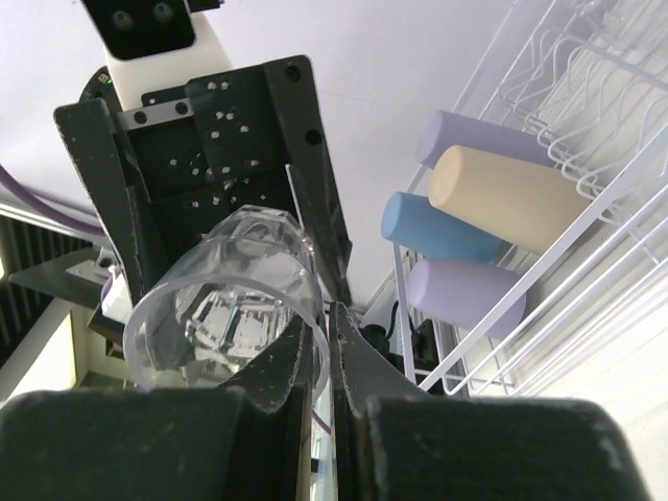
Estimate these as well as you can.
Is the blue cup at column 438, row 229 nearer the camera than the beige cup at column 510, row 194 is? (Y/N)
N
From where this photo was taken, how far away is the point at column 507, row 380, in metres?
0.438 m
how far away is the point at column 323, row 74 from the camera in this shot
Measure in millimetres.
602 mm
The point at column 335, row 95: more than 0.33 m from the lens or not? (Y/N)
Y
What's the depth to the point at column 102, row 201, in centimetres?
16.8 cm
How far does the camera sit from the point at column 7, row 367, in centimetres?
321.3 cm
